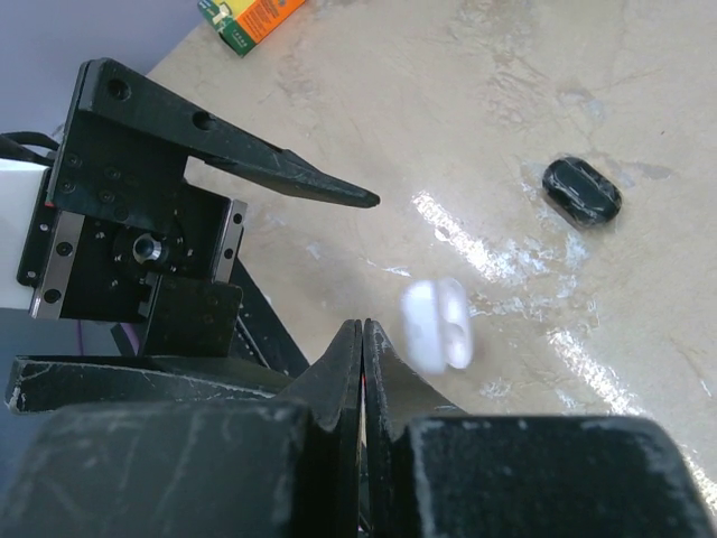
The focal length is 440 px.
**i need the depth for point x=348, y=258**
16.7 inches

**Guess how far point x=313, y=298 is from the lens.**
16.7 inches

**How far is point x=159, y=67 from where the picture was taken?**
23.9 inches

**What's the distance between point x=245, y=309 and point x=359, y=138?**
8.4 inches

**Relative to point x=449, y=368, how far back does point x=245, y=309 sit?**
3.3 inches

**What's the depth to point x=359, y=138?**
18.1 inches

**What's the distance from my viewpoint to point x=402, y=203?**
16.6 inches

